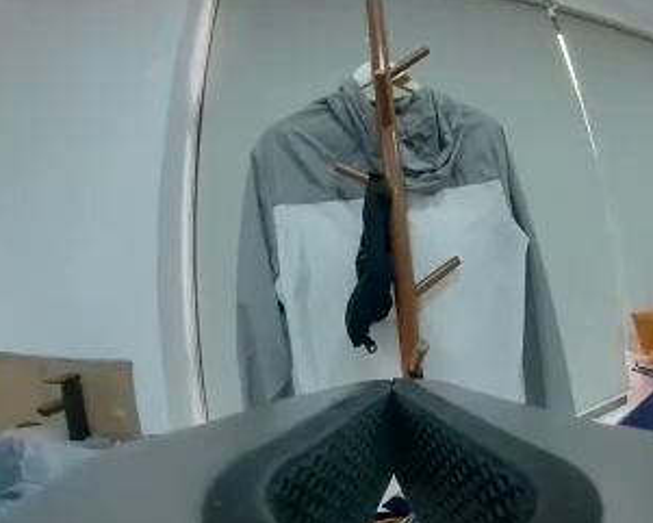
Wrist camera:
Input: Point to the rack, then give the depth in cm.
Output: <391, 187>, 49 centimetres
